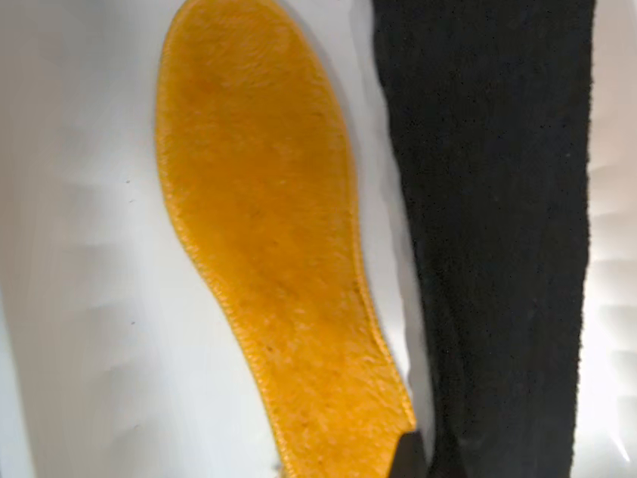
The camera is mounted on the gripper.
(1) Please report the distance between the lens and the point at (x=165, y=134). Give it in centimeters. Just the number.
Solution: 22.4
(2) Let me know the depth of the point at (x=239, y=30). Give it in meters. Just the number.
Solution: 0.226
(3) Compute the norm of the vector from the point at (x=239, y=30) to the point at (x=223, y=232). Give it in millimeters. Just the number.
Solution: 83
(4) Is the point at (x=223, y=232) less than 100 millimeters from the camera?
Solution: no
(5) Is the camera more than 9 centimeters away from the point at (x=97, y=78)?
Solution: yes
